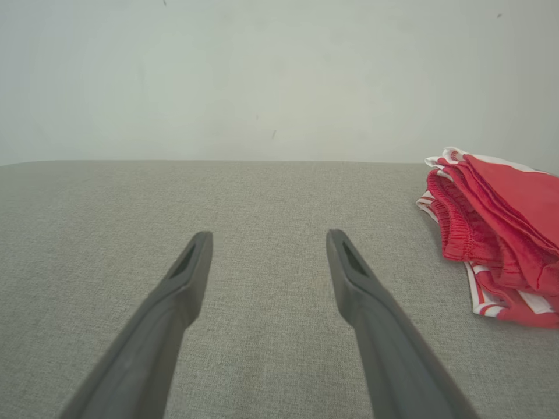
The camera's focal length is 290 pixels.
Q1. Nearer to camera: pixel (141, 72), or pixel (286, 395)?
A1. pixel (286, 395)

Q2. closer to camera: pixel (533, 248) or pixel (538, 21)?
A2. pixel (533, 248)

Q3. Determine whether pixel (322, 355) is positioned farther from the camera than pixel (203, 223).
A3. No.

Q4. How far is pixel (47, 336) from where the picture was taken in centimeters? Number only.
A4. 20.1

